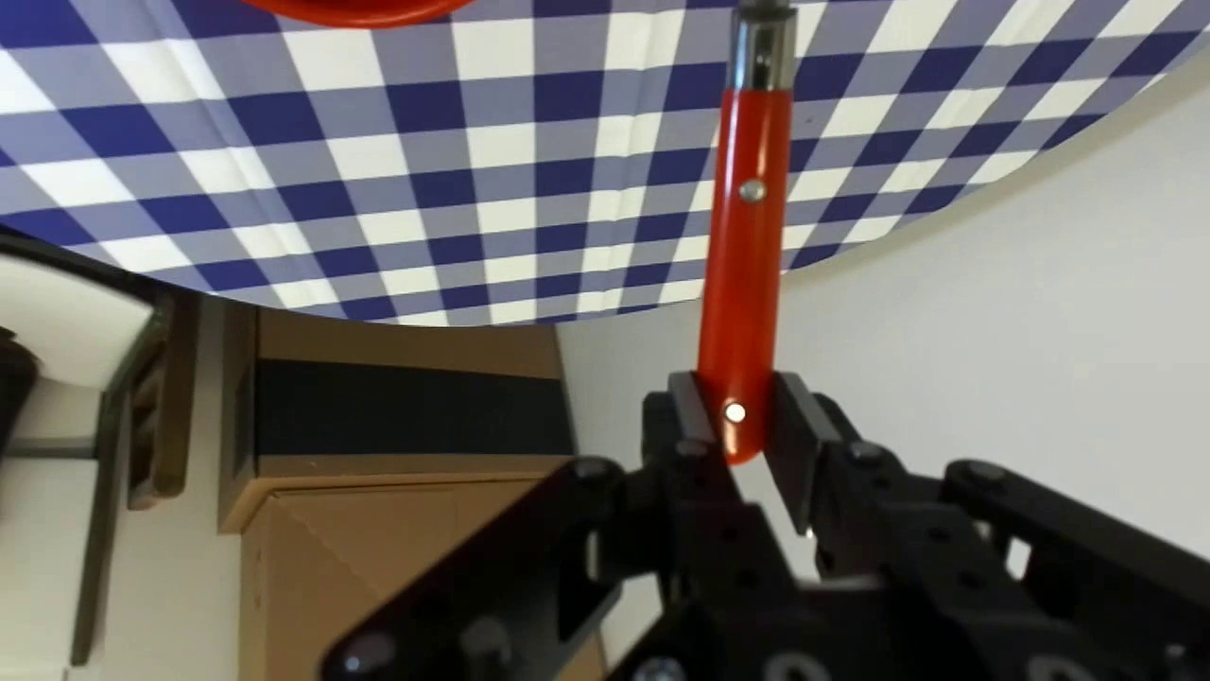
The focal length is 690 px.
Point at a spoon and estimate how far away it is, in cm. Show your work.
Pixel: (741, 235)
Opposite edges: (710, 227), (783, 234)
Span in the image = √((783 - 710)² + (234 - 227)²) = 73 px
True span ≈ 1.6 cm
Depth = focal length × true span / span in the image = 690 × 1.6 / 73 = 15.1 cm
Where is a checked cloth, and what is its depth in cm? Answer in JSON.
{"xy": [378, 157], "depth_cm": 46.0}
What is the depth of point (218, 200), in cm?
46.7
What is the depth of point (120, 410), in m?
1.05
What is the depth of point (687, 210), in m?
0.58
